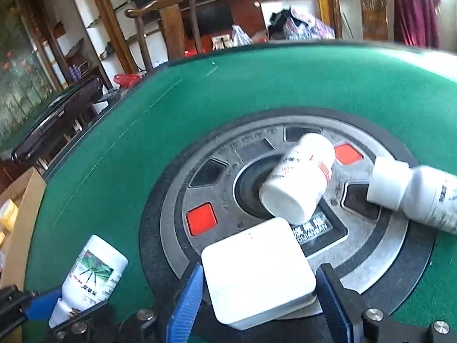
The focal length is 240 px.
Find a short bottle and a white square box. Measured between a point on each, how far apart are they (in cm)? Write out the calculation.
Short bottle: pixel (436, 198), depth ≈ 11.1 cm
White square box: pixel (258, 272), depth ≈ 10.9 cm
Gap across the image ≈ 10.8 cm
Depth gap = 11.1 − 10.9 = 0.2 cm
Total distance = √(gap across the image² + depth gap²) = √(10.8² + 0.2²) = 10.8 cm
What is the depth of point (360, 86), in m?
0.264
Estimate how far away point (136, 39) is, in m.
1.943
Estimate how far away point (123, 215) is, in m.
0.197
